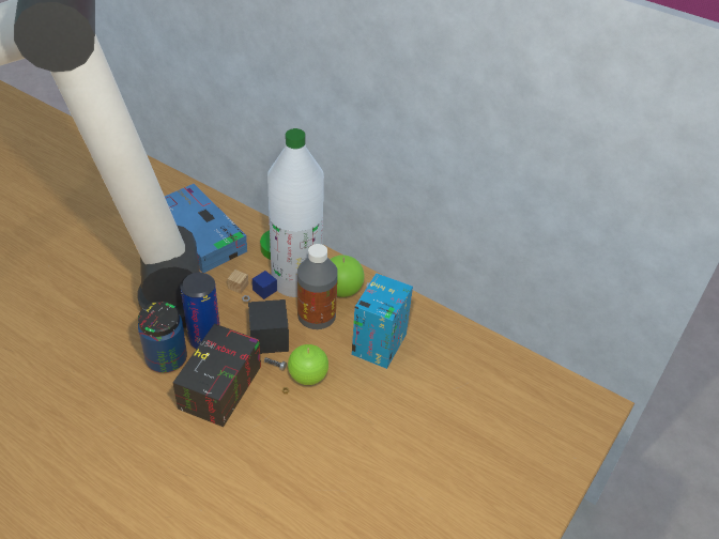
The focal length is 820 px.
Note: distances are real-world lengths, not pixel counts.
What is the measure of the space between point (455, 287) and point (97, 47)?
1.104 meters

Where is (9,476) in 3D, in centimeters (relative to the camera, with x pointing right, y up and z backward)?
(-49.6, -29.3, -114.7)

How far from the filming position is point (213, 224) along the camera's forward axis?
1.474 meters

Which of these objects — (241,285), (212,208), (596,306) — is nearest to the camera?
(241,285)

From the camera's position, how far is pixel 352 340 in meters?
1.306

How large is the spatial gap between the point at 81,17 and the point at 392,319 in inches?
23.49

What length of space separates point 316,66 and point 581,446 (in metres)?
0.970

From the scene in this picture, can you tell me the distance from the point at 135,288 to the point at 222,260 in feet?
0.518

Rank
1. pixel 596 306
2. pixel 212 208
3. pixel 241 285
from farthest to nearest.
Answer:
1. pixel 596 306
2. pixel 212 208
3. pixel 241 285

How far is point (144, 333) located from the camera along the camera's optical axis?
1.224 m

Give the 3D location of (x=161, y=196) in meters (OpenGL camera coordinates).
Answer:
(-0.294, 0.108, -1.208)

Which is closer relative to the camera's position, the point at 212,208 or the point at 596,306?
the point at 212,208

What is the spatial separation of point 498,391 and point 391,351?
0.178 metres

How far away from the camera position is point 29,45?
0.957 meters

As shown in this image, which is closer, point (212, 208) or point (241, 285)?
point (241, 285)

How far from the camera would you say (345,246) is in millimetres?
2069

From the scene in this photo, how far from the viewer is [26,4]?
93.3 centimetres

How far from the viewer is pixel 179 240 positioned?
1.274 metres

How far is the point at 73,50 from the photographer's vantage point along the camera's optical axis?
0.974 m

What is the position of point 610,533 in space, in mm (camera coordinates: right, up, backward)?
(615, -648, -2054)

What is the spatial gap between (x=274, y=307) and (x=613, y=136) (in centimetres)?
66.5

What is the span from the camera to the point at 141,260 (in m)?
1.304
